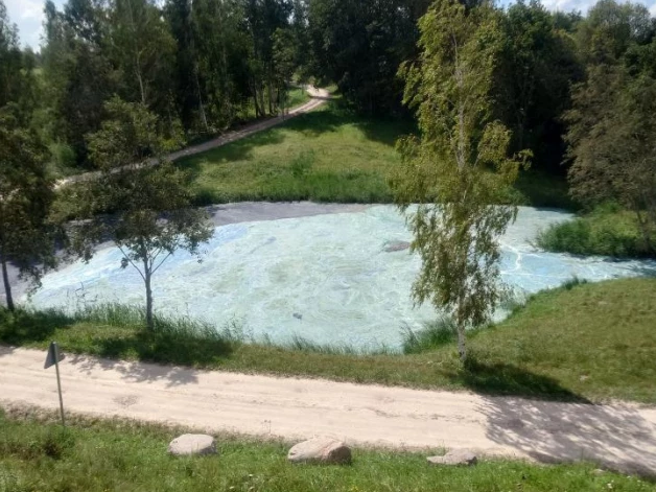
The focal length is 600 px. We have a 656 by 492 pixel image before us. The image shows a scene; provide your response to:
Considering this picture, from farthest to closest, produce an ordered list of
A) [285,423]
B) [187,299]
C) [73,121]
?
[73,121] → [187,299] → [285,423]

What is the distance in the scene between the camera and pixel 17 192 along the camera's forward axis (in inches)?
866

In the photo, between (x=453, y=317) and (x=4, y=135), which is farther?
(x=4, y=135)

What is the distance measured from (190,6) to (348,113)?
60.8 ft

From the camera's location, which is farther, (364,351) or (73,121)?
(73,121)

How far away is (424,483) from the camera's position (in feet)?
35.8

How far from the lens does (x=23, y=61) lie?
48.1 metres

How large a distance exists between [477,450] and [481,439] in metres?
0.53

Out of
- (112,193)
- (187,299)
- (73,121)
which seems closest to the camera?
(112,193)

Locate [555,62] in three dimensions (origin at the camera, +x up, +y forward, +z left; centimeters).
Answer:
(1407, 4619, -1738)

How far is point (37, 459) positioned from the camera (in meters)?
11.7

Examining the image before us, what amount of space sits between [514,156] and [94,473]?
12985 millimetres

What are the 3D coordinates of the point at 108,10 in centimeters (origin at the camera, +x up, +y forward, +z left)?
(1803, 4631, 1687)

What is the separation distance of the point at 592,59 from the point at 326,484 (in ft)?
143

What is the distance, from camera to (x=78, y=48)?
44312mm

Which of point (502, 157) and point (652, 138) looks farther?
point (652, 138)

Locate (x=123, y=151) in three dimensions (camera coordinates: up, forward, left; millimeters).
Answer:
(3171, 20359, 6888)

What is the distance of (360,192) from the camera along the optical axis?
42.0 metres

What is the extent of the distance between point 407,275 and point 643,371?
12987 mm

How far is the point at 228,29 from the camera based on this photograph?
5184 centimetres

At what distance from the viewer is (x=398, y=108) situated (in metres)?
59.3

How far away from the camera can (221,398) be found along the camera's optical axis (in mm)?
16469

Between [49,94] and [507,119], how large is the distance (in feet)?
117
